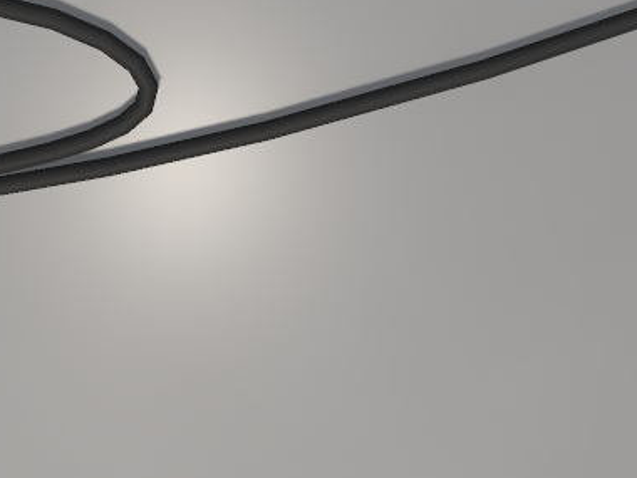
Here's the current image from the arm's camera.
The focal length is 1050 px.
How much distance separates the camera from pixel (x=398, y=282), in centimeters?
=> roughly 35.2 centimeters
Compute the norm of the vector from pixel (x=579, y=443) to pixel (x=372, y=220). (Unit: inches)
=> roughly 4.8 inches
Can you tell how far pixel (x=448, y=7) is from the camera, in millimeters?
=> roughly 307 millimeters
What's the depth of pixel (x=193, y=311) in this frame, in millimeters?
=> roughly 356 millimeters
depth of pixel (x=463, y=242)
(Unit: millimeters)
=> roughly 345 millimeters
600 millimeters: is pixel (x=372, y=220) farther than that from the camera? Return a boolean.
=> false
